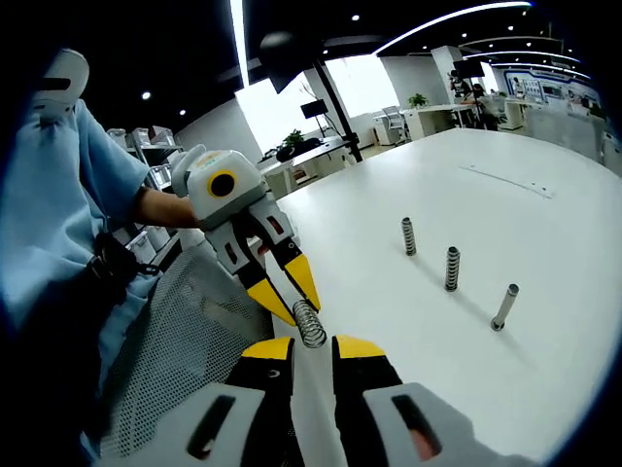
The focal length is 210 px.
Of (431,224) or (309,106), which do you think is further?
(309,106)

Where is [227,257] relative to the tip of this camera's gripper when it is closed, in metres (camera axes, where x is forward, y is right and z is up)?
(0.053, -0.085, 0.047)

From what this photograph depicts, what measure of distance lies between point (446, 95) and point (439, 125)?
8.709 ft

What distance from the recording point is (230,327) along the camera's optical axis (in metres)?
0.252

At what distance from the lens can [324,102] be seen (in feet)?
11.630

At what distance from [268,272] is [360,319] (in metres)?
0.221

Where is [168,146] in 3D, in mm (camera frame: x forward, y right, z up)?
(2086, -2029, 1313)

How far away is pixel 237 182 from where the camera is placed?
6.79 inches

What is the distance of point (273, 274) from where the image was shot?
379 millimetres

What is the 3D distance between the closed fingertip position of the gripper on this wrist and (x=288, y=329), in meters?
0.147

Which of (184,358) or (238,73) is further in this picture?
(238,73)

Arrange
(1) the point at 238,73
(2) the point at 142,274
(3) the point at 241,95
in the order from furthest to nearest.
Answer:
(3) the point at 241,95 > (1) the point at 238,73 > (2) the point at 142,274

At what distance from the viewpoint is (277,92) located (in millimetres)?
1001

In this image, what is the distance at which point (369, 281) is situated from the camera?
27.1 centimetres

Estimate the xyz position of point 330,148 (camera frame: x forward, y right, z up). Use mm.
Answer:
(941, 79, 458)

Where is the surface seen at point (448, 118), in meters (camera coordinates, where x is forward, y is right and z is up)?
(2.831, 2.607, 2.396)

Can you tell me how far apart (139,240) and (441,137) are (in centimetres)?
206.4

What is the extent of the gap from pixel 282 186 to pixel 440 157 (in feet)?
7.650

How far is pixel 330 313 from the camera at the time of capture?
0.252 meters

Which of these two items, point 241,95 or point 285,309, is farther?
point 241,95

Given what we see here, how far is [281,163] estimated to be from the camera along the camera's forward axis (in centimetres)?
206.4

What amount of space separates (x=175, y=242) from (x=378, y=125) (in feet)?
14.688

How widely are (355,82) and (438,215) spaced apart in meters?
5.071

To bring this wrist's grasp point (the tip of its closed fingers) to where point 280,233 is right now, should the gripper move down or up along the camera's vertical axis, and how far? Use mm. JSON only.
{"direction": "up", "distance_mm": 68}

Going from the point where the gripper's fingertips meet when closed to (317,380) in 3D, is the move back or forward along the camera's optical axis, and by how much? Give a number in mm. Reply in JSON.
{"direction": "forward", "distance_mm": 54}

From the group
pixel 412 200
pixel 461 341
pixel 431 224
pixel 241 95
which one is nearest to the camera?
pixel 461 341

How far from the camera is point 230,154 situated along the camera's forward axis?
158mm
